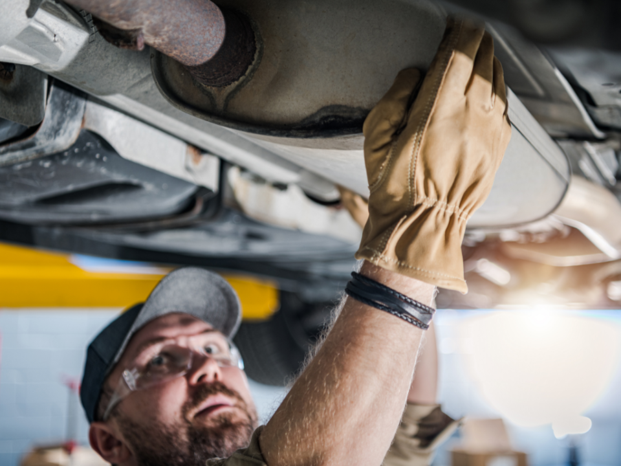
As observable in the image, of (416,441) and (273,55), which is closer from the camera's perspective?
(273,55)

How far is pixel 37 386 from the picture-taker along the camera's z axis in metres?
5.18

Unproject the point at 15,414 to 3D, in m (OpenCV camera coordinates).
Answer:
(-2.92, 1.79, 5.12)

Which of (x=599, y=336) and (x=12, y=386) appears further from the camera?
(x=599, y=336)

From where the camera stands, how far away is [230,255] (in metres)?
1.99

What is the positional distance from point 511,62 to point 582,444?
679cm

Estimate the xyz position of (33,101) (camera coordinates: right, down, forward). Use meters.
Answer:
(-0.39, -0.19, 0.73)

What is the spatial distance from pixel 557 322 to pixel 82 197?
20.9 ft

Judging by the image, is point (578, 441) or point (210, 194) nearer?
point (210, 194)

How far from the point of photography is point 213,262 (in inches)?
82.4

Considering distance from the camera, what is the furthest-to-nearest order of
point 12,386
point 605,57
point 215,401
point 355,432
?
1. point 12,386
2. point 215,401
3. point 355,432
4. point 605,57

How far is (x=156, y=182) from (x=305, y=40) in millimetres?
541

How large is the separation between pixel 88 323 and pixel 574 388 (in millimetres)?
5688

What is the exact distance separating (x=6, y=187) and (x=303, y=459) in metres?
0.85

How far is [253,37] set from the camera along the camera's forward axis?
63cm

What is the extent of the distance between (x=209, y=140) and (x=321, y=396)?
520 millimetres

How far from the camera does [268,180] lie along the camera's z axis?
1235 mm

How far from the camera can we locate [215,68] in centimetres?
61

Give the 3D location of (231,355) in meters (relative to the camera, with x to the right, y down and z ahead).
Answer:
(-0.19, 0.29, 1.25)

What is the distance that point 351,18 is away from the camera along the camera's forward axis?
0.60 metres

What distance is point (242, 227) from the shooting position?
4.87 feet

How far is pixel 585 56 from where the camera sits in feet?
1.09

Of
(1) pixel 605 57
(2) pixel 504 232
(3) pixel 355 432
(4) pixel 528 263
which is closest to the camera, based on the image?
(1) pixel 605 57
